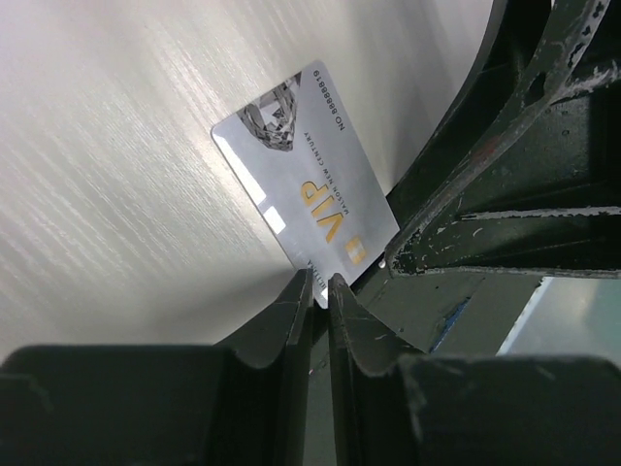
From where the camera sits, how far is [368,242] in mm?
170

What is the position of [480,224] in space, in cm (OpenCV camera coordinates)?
(5.7, -0.3, 13.1)

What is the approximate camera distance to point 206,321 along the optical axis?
0.13 metres

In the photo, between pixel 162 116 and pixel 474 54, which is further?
pixel 474 54

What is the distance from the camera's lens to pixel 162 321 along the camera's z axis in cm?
12.3

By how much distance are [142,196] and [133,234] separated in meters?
0.01

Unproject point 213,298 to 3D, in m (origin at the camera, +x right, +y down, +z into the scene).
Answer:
(-0.035, 0.023, 0.132)

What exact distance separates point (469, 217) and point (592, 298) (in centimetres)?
27.0

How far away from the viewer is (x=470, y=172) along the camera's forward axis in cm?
11.9

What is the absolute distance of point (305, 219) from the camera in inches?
5.88

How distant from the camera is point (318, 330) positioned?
0.525ft

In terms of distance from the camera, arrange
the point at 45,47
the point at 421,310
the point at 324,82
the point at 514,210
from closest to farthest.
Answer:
the point at 45,47 → the point at 514,210 → the point at 324,82 → the point at 421,310

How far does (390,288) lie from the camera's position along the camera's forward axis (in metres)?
0.18

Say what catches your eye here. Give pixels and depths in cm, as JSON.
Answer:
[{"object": "card", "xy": [310, 184], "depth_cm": 14.9}]

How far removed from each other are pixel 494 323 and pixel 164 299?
19.4cm

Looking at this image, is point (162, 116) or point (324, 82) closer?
point (162, 116)

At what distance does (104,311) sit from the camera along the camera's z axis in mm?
113

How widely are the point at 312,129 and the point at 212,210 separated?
0.05 m
